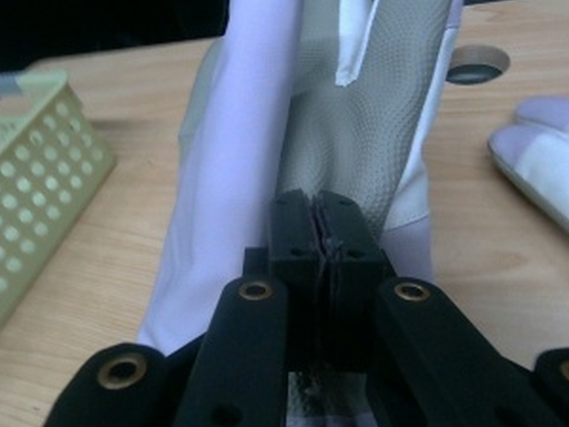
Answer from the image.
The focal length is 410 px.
<question>Who's closer to the camera, the palm at [342, 124] or the table at [99, 264]?</question>
<answer>the palm</answer>
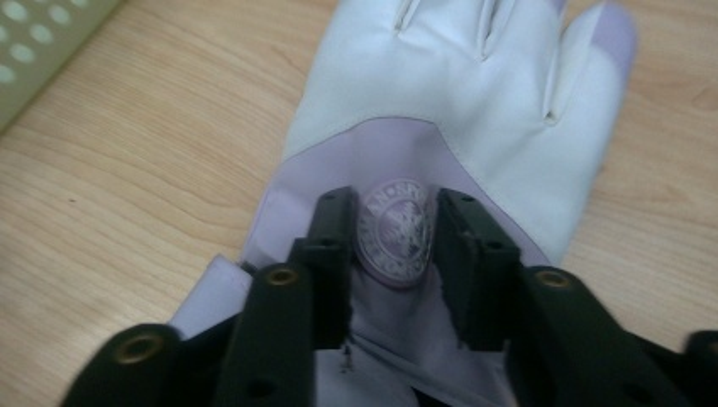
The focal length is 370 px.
<question>Who's closer to the camera, the round badge at [393, 238] or the top glove at [458, 87]?</question>
<answer>the round badge</answer>
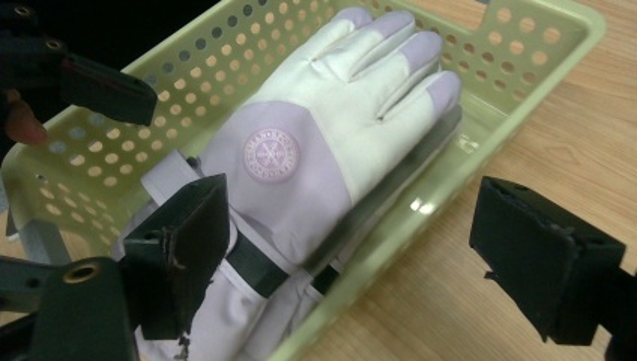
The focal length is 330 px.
<question>Who's closer to the camera, the spot at pixel [87, 116] or the lilac-and-white glove at [316, 151]?</question>
<answer>the lilac-and-white glove at [316, 151]</answer>
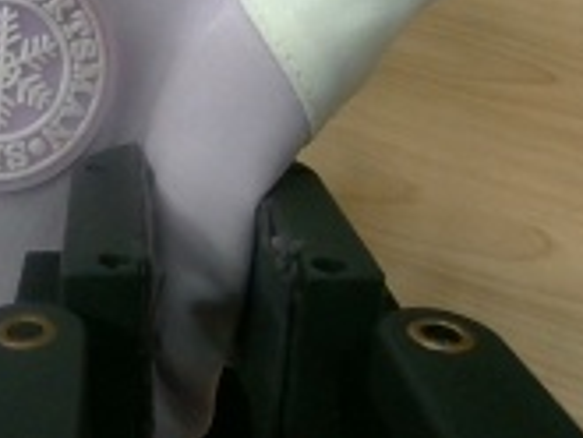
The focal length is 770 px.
<question>Who's closer to the camera, the spot at pixel [510, 30] or the cuff at [196, 340]?</question>
<answer>the cuff at [196, 340]</answer>
